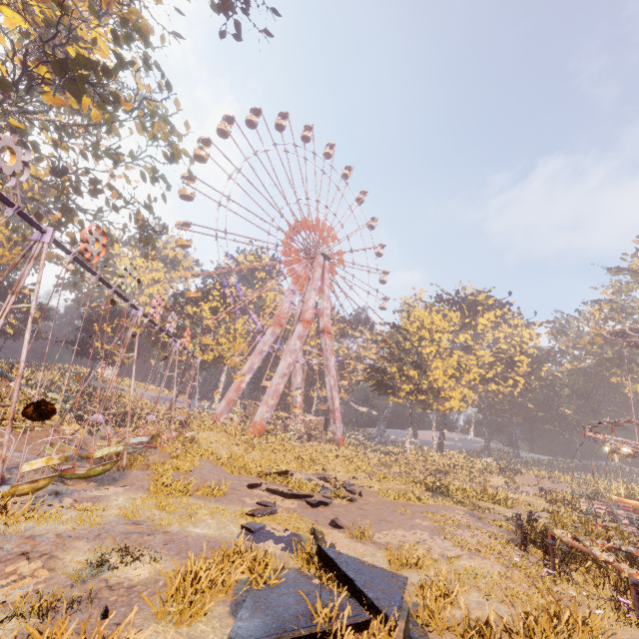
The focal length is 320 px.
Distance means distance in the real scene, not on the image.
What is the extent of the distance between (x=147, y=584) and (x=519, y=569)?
8.25 meters

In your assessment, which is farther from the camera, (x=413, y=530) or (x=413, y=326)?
(x=413, y=326)

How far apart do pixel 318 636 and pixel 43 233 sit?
990 cm

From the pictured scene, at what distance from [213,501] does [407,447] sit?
3472cm

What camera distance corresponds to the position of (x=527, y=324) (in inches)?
2985

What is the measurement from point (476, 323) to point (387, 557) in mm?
53611

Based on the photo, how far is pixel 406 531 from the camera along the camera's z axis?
987 cm

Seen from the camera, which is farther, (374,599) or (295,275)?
(295,275)

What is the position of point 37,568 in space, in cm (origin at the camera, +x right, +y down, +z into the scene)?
(-462, 408, 523)

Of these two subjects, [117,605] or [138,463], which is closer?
[117,605]

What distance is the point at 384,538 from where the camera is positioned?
9.23m

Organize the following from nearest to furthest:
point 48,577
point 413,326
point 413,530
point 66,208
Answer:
point 48,577 → point 413,530 → point 66,208 → point 413,326

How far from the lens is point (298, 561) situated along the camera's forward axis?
6430mm

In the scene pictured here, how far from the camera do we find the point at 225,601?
491 cm

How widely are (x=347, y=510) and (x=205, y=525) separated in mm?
5987

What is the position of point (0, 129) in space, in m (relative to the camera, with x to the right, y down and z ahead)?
(-17.68, -10.54, 17.70)

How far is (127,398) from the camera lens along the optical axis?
4375cm

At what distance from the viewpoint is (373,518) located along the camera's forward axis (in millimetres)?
11422

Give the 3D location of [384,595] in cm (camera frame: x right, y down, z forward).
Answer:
(111, 468, 542)

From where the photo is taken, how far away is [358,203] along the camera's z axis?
5912cm

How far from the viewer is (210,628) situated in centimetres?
425

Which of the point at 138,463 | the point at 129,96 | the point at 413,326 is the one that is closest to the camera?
the point at 138,463

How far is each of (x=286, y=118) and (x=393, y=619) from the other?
2203 inches
